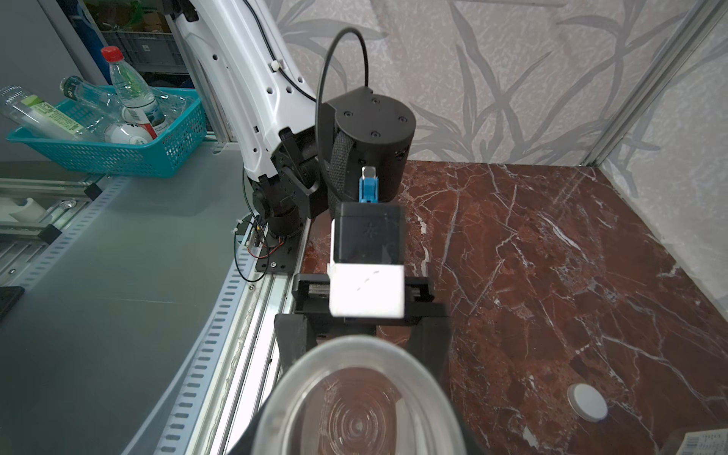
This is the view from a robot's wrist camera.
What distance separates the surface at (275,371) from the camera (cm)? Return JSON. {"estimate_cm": 37.2}
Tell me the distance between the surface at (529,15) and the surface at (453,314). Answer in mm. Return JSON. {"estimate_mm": 564}
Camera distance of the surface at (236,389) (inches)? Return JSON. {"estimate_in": 14.1}
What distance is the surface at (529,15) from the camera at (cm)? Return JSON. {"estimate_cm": 50.6}
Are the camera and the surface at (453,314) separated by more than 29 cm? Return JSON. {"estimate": true}
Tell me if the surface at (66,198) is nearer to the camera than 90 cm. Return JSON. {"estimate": true}
